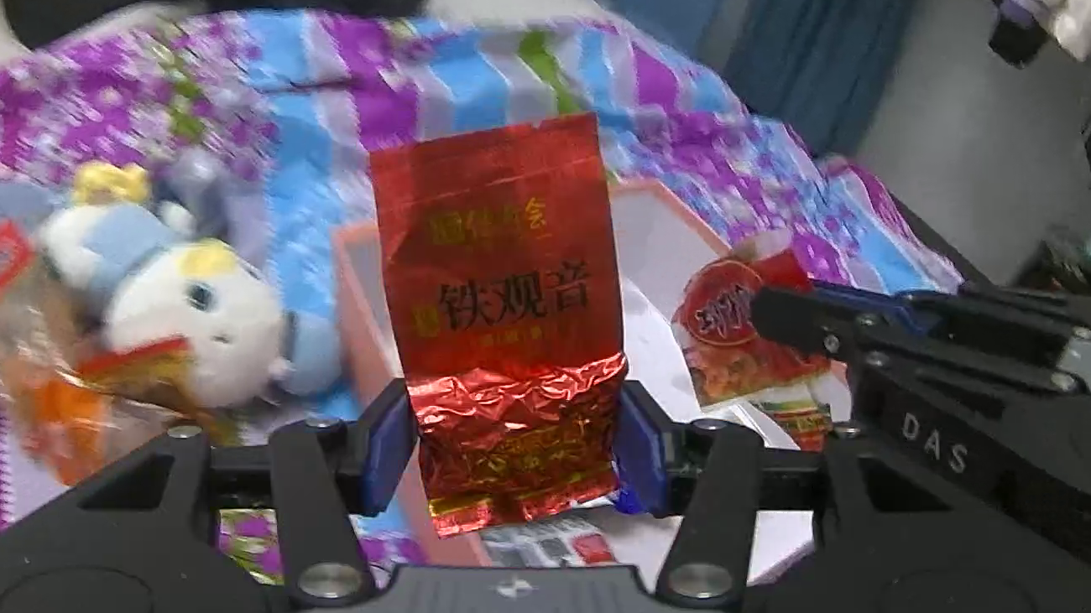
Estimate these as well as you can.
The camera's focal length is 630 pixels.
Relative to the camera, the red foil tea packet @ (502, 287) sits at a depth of 139 millimeters.
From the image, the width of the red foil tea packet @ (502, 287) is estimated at 52 millimeters.
